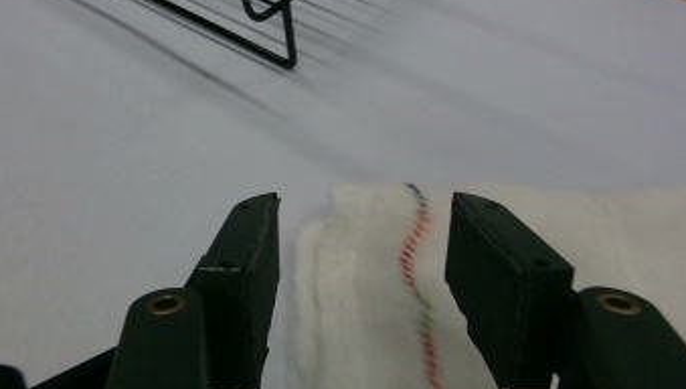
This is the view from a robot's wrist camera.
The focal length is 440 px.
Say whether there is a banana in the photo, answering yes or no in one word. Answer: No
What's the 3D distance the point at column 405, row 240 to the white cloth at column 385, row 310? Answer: 27mm.
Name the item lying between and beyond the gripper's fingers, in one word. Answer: Cloth
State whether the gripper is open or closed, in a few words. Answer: It is open.
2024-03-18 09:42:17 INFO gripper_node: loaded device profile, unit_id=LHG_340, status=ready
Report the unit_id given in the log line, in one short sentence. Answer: The unit_id is LHG_340.
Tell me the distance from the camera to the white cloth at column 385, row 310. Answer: 139mm.
